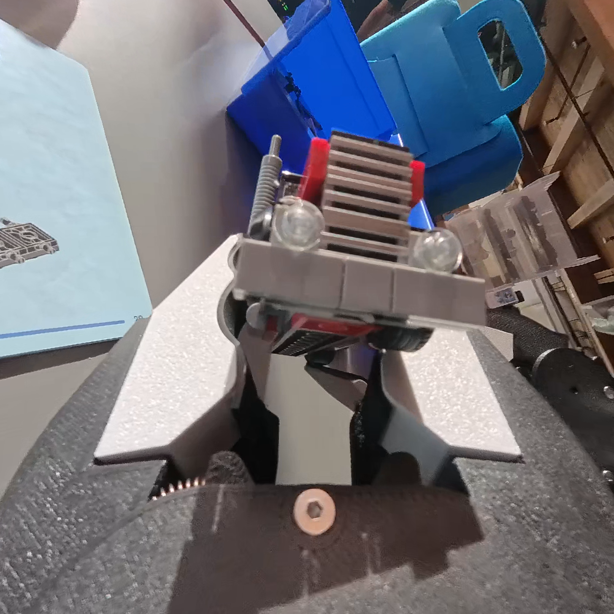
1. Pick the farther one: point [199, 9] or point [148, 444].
point [199, 9]
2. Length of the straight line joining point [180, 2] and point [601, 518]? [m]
approximately 0.366 m
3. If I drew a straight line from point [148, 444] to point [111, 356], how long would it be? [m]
approximately 0.028 m
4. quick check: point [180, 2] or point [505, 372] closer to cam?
point [505, 372]
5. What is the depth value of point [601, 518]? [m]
approximately 0.055 m
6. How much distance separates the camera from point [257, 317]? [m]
approximately 0.099 m
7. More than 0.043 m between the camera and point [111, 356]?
yes
